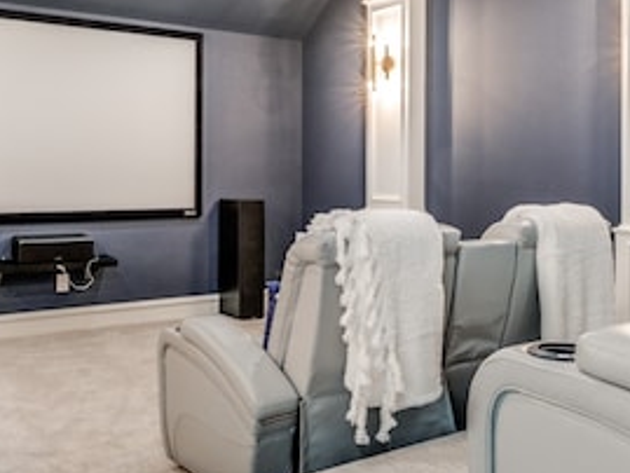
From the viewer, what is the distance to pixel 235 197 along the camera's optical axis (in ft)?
20.6

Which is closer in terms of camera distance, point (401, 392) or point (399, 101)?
point (401, 392)

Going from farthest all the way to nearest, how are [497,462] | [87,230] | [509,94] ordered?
[87,230], [509,94], [497,462]

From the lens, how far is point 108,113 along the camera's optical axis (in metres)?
5.72

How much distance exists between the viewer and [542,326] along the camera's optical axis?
2.78 meters

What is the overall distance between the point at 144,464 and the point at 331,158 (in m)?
3.43

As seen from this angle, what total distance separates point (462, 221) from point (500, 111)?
0.77 m

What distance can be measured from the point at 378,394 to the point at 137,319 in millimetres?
3837

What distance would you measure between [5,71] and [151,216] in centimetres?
144

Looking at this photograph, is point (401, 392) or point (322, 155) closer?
point (401, 392)

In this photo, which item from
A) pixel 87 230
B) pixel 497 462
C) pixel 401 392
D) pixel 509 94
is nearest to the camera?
pixel 497 462

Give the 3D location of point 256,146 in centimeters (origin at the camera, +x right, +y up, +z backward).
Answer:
(-47, 76, -635)

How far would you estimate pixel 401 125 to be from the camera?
5.10 meters

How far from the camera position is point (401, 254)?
2.29 metres

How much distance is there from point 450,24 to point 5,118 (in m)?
3.08

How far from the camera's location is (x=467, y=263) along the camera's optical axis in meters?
2.54

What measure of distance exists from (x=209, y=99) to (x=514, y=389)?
16.8 feet

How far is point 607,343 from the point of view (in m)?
1.19

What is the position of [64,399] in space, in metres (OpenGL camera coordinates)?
(-1.23, -0.79, -4.04)

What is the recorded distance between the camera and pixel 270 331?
2.59m

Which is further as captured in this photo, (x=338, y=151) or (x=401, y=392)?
(x=338, y=151)

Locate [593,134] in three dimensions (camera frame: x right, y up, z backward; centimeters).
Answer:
(151, 55, -402)
